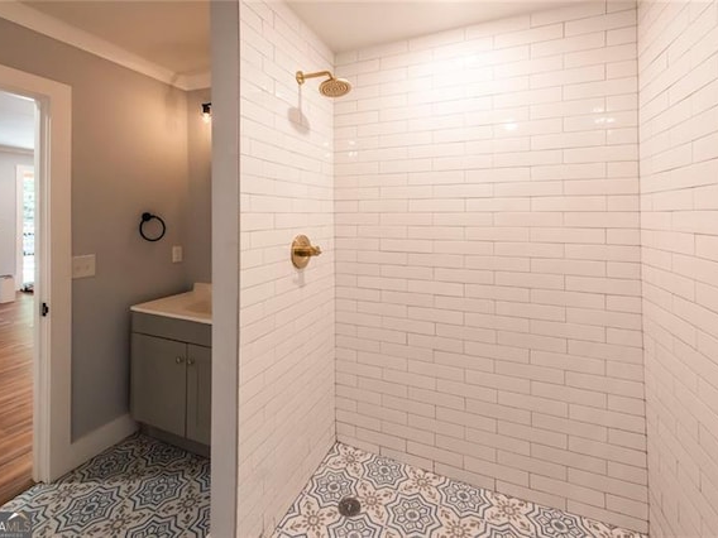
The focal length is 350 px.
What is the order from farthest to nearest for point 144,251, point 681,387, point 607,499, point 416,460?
point 144,251, point 416,460, point 607,499, point 681,387

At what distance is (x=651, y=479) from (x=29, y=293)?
8.64 m

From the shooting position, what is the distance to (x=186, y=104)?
249cm

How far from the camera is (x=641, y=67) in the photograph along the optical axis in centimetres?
138

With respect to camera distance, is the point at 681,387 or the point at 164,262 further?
the point at 164,262

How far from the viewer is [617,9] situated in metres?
1.44

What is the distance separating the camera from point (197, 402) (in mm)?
1895

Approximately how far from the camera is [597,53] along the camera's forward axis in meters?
1.46

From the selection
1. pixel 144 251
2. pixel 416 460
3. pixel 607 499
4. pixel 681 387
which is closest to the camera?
pixel 681 387

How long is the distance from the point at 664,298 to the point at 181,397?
2282 mm

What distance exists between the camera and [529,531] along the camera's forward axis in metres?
1.48

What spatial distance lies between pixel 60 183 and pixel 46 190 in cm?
7

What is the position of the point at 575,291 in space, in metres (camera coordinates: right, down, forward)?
(0.95, 0.10, 1.53)

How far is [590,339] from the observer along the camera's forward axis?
1.52m

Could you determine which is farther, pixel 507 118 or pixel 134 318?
pixel 134 318

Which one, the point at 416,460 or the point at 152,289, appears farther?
the point at 152,289

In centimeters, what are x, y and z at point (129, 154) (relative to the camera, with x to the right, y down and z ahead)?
(-143, -71, 217)

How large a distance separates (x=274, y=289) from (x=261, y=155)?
0.54m

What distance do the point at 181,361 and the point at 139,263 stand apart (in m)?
0.79

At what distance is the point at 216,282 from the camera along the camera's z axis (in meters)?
1.30

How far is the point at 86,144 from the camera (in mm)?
1932

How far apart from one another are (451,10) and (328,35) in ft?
1.98

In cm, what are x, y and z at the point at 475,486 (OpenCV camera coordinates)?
(58, 108, 173)
